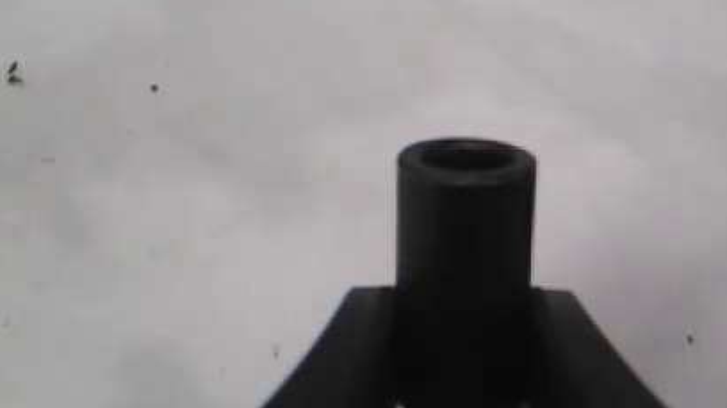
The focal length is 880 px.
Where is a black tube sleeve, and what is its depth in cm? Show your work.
Location: (465, 243)
Opposite edges: (396, 282), (530, 284)
Span in pixels = √((530 - 396)² + (284 - 282)²) = 134 px
Physical span ≈ 1.7 cm
Distance = focal length · physical span / span in pixels = 880 · 1.7 / 134 = 11.2 cm
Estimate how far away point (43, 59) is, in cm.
29.3
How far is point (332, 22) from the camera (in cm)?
37.8
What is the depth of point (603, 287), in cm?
31.9
